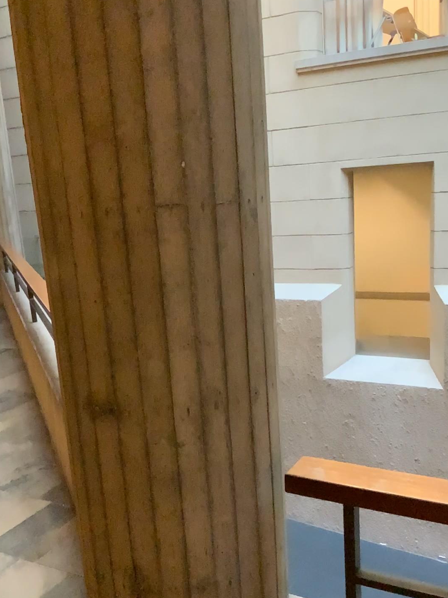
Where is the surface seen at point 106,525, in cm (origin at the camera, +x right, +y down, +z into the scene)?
(-27, 52, 152)

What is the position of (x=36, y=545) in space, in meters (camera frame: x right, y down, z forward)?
(-0.85, 1.11, 2.98)

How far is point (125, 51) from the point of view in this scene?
1.29 metres

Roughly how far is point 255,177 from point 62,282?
1.57 feet

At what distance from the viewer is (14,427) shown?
14.6 feet

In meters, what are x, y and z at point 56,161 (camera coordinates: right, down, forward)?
(-0.35, -0.28, 1.40)

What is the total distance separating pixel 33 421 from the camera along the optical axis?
450 centimetres

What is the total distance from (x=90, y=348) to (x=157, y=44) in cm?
62

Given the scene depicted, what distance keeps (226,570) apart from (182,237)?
0.77 m

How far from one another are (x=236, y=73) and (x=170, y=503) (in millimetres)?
922

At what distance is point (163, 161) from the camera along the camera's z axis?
1326 millimetres

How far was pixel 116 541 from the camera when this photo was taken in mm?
1520

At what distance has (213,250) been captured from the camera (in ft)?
4.59

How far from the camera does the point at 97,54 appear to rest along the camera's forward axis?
1295 mm

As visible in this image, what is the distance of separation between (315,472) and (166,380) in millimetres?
403

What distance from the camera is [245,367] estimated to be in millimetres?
1489

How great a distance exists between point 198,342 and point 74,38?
2.11 ft

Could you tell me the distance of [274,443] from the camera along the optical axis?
1.55 metres
